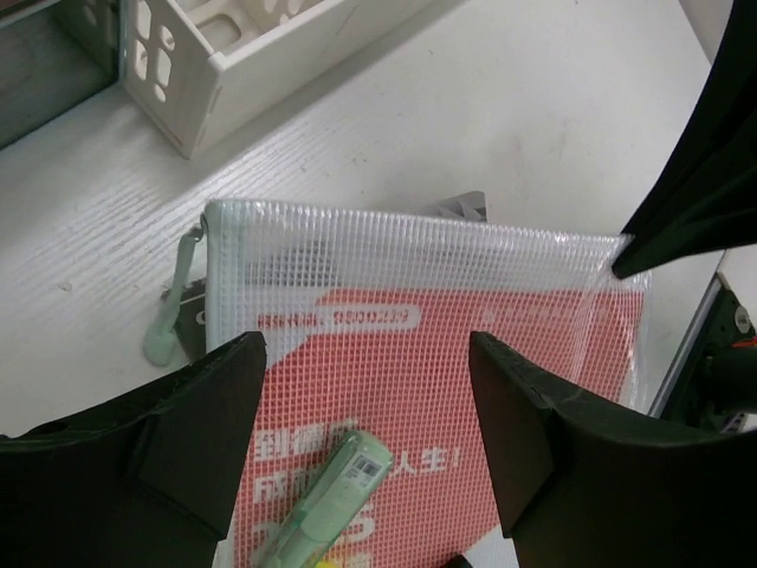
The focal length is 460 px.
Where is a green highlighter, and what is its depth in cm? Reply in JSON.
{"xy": [358, 464], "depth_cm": 20.0}
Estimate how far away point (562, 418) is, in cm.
7.7
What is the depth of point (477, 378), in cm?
13.4
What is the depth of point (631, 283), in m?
0.229
